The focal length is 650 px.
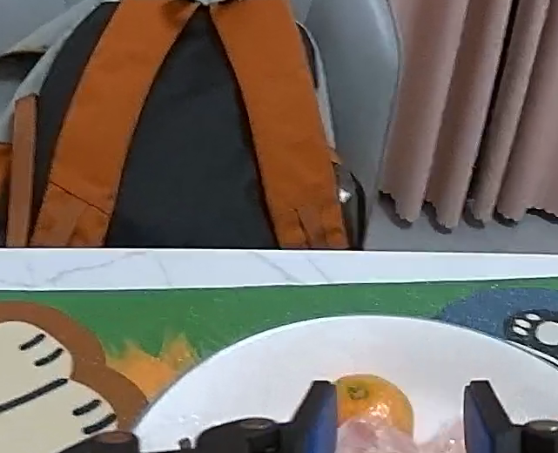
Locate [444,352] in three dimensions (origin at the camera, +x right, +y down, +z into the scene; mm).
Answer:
(69, 53, 262)

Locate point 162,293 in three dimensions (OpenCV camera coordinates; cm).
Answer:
(-6.2, 3.4, 33.7)

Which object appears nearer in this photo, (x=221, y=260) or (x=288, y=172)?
(x=221, y=260)

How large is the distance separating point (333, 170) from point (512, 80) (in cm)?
104.2

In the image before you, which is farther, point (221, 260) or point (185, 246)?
point (185, 246)

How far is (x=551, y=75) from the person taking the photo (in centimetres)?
143.7

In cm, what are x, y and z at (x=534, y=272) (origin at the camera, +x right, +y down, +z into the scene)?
(15.4, 2.8, 37.0)

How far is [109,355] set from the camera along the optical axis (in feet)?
0.978

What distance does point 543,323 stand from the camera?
0.332 metres

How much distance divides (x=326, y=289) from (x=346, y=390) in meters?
0.112

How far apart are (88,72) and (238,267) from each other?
0.303 meters

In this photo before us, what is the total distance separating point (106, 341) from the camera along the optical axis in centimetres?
30.6

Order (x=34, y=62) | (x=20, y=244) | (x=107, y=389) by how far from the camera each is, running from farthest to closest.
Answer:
(x=34, y=62)
(x=20, y=244)
(x=107, y=389)

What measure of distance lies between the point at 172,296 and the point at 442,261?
158 millimetres

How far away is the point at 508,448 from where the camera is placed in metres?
0.101

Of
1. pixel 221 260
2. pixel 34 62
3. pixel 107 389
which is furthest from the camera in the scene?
pixel 34 62

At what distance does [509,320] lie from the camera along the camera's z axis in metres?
0.335

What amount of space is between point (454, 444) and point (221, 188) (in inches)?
14.10

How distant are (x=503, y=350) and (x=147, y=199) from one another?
0.352 metres

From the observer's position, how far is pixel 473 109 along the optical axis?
147.3cm

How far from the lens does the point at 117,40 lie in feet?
1.906

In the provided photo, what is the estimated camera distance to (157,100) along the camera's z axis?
563 mm

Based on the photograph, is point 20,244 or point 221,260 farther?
point 20,244
